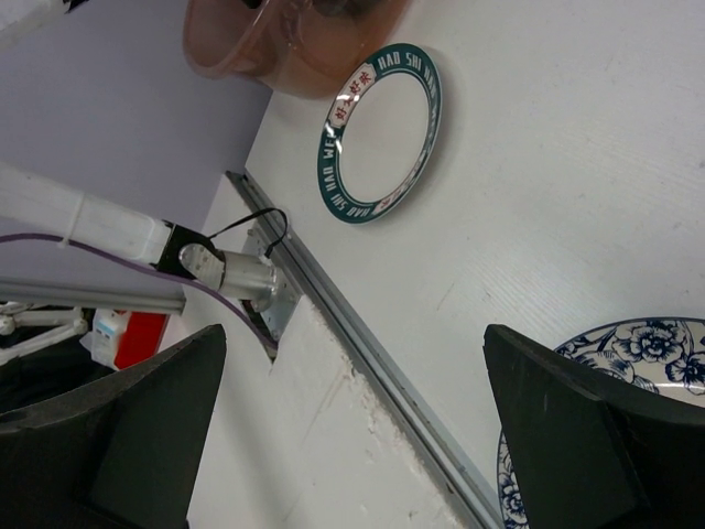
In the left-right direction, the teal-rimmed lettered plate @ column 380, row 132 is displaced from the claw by 0.030m to the right.
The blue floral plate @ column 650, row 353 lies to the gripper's right.
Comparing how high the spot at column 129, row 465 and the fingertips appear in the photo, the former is lower.
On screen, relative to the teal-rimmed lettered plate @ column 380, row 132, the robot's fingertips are lower.
